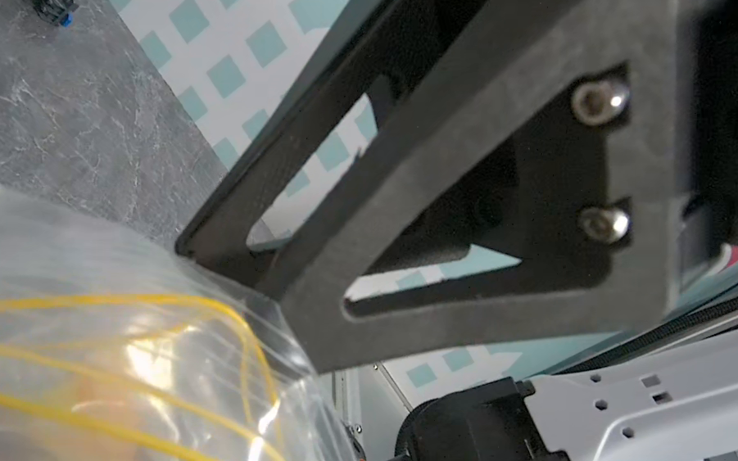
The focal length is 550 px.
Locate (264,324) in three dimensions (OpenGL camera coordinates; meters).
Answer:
(-0.018, -0.015, -0.093)

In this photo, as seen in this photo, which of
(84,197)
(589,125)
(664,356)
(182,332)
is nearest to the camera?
(182,332)

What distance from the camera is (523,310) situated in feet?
0.379

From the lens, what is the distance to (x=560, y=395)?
0.363 metres

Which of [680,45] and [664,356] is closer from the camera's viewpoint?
[680,45]

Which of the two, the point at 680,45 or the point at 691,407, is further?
the point at 691,407

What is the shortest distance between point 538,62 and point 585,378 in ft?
1.052

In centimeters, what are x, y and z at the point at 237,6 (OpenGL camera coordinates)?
(-13.0, 19.8, -53.5)

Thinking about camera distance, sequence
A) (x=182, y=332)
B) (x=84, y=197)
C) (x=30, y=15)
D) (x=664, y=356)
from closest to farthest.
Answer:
(x=182, y=332) < (x=84, y=197) < (x=30, y=15) < (x=664, y=356)

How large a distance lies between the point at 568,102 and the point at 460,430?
0.280 meters

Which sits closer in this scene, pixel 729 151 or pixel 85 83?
pixel 729 151

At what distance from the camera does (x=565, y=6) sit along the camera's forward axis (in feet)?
0.302

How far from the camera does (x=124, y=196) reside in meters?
0.340

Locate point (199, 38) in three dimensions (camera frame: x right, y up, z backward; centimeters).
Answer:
(-17.0, 17.6, -54.2)

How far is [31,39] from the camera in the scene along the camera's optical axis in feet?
1.076

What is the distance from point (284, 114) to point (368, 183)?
1.46 inches

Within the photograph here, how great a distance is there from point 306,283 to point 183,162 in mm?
391

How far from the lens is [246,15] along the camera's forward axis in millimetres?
539

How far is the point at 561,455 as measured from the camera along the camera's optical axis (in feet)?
1.102

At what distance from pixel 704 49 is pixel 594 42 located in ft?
0.079

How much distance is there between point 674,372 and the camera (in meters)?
0.371

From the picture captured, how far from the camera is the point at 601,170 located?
0.105 m

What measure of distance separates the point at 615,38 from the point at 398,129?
0.032 m
